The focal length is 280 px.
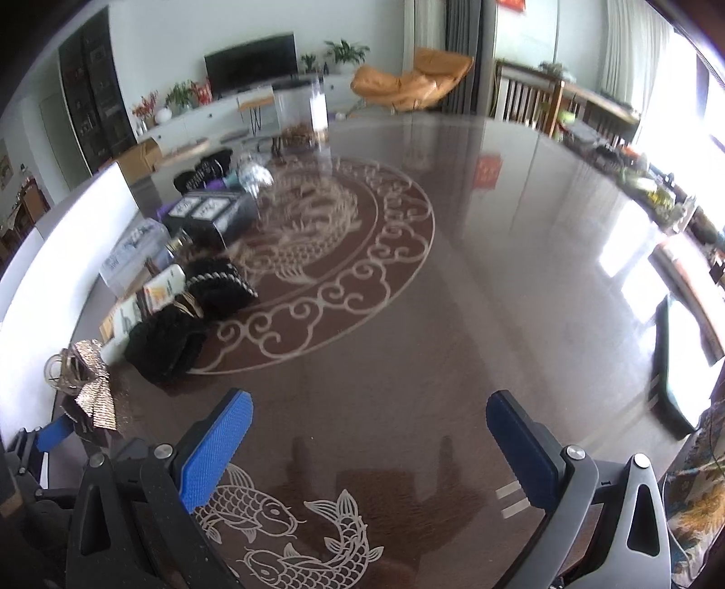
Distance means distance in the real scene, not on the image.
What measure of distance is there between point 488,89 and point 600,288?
253.1 cm

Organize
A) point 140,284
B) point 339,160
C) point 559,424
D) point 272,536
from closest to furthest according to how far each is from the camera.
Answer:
point 272,536
point 559,424
point 140,284
point 339,160

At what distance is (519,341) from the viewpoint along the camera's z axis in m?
0.176

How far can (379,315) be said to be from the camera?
0.193 metres

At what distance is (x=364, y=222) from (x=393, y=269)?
6.8 cm

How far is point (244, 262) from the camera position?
0.230 metres

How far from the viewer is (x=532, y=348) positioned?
172 millimetres

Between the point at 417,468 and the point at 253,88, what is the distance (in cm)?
314.7

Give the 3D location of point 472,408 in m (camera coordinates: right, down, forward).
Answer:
(0.063, 0.058, 0.151)

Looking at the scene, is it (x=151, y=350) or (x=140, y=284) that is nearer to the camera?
(x=151, y=350)

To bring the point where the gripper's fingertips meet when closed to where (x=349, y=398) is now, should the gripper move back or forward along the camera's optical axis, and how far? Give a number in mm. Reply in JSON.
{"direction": "forward", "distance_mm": 30}

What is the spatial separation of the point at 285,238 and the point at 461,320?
0.171m

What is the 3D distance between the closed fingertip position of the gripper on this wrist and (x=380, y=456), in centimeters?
4.4

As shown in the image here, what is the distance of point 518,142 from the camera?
43.3cm

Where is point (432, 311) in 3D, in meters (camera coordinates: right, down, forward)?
(0.046, 0.000, 0.193)

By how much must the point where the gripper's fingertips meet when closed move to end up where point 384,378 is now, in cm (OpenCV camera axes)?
(0.9, 0.4, 3.6)

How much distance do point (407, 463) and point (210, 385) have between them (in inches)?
5.32

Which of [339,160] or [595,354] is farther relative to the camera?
[339,160]

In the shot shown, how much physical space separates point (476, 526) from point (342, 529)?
0.072 metres

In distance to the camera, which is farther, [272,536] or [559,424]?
[559,424]

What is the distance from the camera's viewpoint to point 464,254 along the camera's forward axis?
22.8 cm

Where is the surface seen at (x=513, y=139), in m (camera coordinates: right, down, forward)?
(0.307, -0.360, 0.443)

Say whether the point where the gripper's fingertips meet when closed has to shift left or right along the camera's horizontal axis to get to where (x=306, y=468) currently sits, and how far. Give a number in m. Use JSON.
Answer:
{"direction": "left", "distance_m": 0.035}

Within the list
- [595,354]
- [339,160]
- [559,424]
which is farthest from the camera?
[339,160]

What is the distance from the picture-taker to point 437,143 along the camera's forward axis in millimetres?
389

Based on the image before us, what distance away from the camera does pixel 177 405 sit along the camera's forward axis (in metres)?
0.153

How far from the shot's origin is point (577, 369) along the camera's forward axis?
0.521 feet
